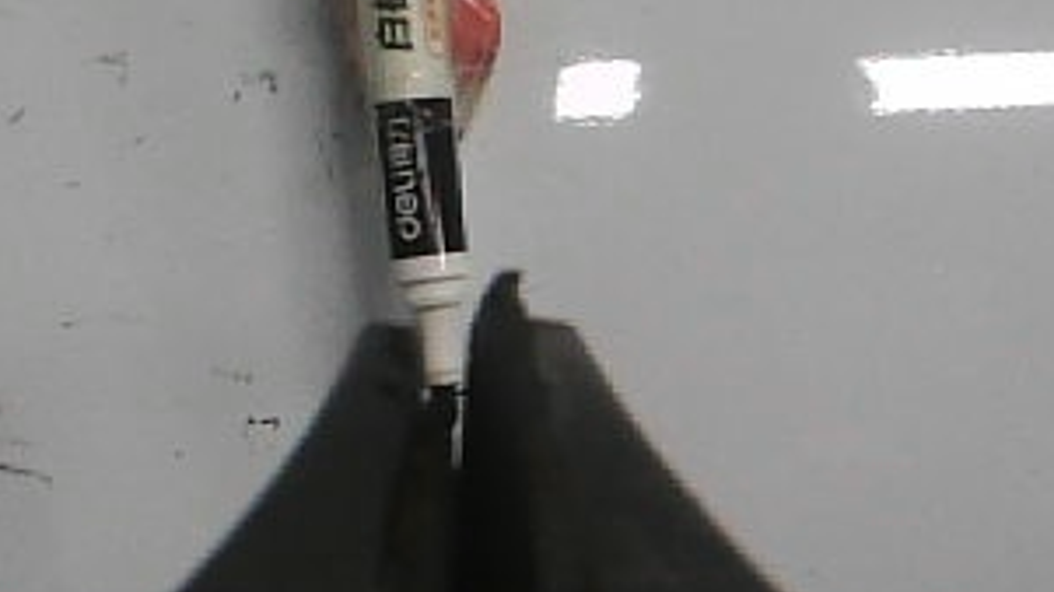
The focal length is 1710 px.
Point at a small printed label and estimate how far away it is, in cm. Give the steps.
Position in the image: (414, 124)
Edges: (411, 98), (429, 255)
Size in the image = √((429 - 411)² + (255 - 98)²) = 158 px
Real size ≈ 2.8 cm
Distance = focal length × real size / size in the image = 1710 × 2.8 / 158 = 30.3 cm
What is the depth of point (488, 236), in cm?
32.4
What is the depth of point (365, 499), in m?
0.094
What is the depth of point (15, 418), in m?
0.319
